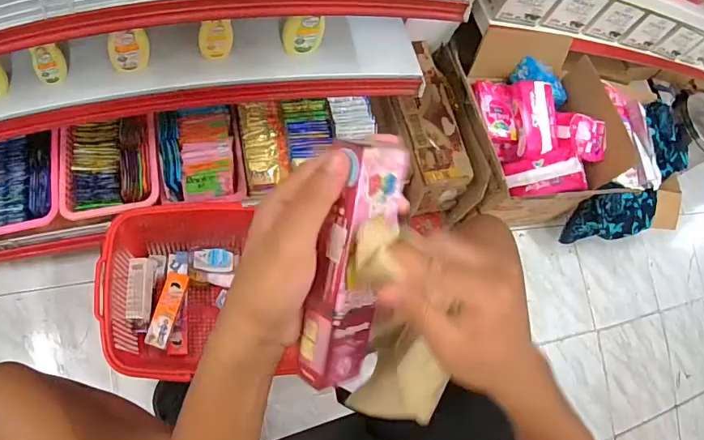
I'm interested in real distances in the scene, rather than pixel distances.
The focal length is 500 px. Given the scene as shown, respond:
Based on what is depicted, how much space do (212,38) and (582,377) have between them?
46.53 inches

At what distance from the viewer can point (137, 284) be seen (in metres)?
0.87

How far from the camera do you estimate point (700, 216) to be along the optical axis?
1606 mm

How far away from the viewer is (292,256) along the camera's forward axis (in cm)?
27.0

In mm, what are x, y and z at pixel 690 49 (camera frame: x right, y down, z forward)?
(1010, -536, 1163)

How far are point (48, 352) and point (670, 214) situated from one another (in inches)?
63.99

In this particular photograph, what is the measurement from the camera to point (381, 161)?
27.6 cm

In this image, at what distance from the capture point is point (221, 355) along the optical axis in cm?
29.1

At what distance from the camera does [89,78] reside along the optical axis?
70.7 centimetres

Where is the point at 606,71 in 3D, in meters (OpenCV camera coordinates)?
(0.802, -0.482, 1.367)

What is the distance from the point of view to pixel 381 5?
26.00 inches

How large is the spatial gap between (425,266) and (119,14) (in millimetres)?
560

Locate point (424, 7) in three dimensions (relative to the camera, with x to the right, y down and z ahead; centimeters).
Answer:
(10.9, -30.9, 66.9)

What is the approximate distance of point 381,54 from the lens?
0.86 m

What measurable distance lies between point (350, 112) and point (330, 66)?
27.2 centimetres

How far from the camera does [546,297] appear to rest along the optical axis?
1.23 meters
